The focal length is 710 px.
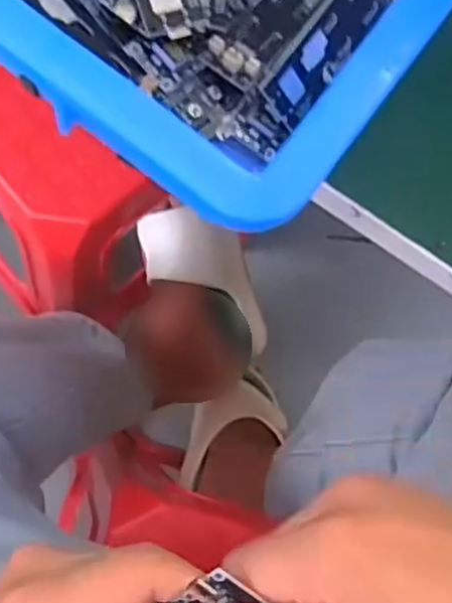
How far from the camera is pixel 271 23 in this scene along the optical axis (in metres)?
0.30

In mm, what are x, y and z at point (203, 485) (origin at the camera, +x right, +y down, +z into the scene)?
(-27, 214, 802)

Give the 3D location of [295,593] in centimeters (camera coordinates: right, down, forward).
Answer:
(2.3, 9.9, 23.5)

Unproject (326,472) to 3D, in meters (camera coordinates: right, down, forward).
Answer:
(0.088, 0.153, 0.621)

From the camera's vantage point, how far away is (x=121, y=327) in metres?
0.82

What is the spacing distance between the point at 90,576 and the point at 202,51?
0.21 metres

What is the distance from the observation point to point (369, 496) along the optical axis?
0.854ft

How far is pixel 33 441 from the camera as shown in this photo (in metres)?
0.55

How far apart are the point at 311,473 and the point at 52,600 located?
43.0 centimetres

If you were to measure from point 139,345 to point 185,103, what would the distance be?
552mm

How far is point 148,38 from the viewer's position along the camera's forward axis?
10.95 inches

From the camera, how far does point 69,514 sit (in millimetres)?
811

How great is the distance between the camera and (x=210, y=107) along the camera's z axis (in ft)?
0.96

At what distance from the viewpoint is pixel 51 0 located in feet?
0.94

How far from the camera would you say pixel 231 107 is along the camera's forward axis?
29.2 cm
